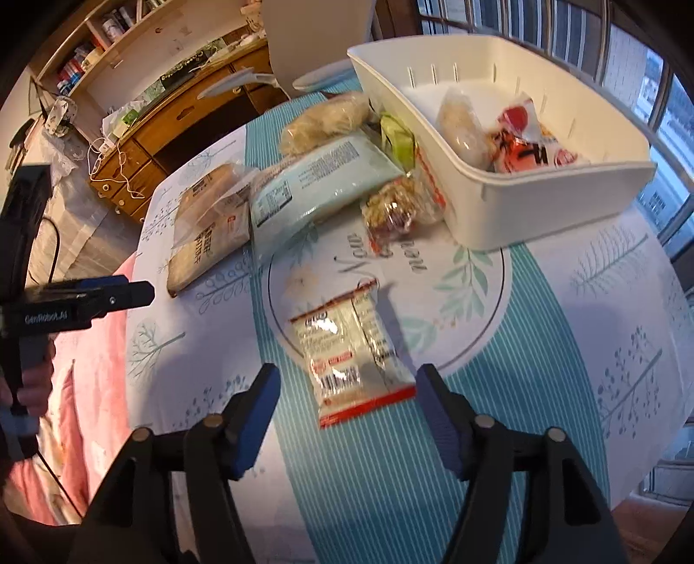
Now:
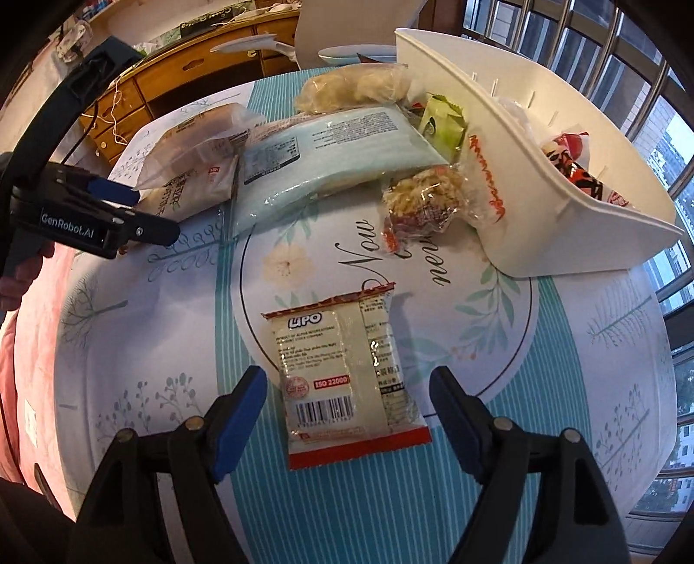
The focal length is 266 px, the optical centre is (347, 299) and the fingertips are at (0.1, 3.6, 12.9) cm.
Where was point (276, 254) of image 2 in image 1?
[292, 274]
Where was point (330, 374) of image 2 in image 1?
[338, 353]
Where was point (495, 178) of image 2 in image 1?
[435, 179]
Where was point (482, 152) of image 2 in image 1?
[423, 159]
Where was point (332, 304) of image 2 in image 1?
[333, 304]
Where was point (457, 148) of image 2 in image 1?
[412, 156]
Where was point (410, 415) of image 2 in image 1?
[400, 374]
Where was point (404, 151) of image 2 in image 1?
[367, 173]
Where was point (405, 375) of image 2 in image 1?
[394, 346]
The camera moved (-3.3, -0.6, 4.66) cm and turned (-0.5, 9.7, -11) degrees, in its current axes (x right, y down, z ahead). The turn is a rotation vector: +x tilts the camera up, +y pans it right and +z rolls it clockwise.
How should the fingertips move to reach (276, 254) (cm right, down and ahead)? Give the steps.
In image 1: (292, 274)
Lens distortion: small
Corrected for the turn = (292, 274) rotated by (0.5, -9.7, 11) degrees = (250, 255)
Parallax in x = 250 - 276 = -26 px
Pixels from centre = 250 - 347 = -97 px
Depth = (focal length × move right - pixels from centre × move ahead) / parallax = (266 × (-3.3) - (-97) × 4.66) / (-26) = (-877.8 - (-452.02)) / (-26) = -425.78 / (-26) = 16.4 cm
Right of the camera ≈ -4.6 cm
Down from the camera ≈ -2.9 cm
Offset = (right, down, depth) - fingertips = (-4.6, -2.9, 16.4) - (0.1, 3.6, 12.9) = (-4.7, -6.5, 3.5) cm
Is that point where the fingertips would close? no
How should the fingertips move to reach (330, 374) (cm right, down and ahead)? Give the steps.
In image 1: (338, 353)
Lens distortion: small
Corrected for the turn = (338, 353) rotated by (0.5, -9.7, 11) degrees = (282, 345)
Parallax in x = 282 - 330 = -48 px
Pixels from centre = 282 - 347 = -65 px
Depth = (focal length × move right - pixels from centre × move ahead) / parallax = (266 × (-3.3) - (-65) × 4.66) / (-48) = (-877.8 - (-302.9)) / (-48) = -574.9 / (-48) = 12.0 cm
Right of the camera = (x - centre x) × depth / focal length = (330 - 347) × 12.0 / 266 = -0.8 cm
Down from the camera = (y - centre y) × depth / focal length = (374 - 299) × 12.0 / 266 = 3.4 cm
Offset = (right, down, depth) - fingertips = (-0.8, 3.4, 12.0) - (0.1, 3.6, 12.9) = (-0.9, -0.2, -0.9) cm
Is that point where the fingertips would close? yes
